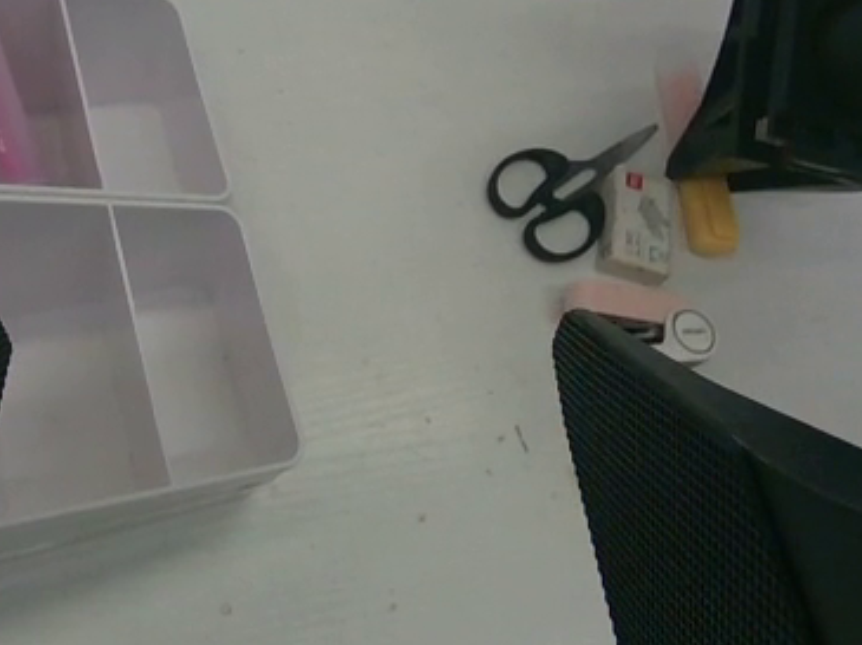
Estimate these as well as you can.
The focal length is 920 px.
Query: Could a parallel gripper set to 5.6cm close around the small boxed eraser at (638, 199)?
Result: Yes
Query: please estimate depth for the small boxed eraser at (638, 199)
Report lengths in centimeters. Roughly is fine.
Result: 45cm from the camera.
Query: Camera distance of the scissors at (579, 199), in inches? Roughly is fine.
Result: Close to 18in.
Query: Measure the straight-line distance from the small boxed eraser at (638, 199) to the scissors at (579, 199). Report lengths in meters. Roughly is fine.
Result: Straight line: 0.03m.
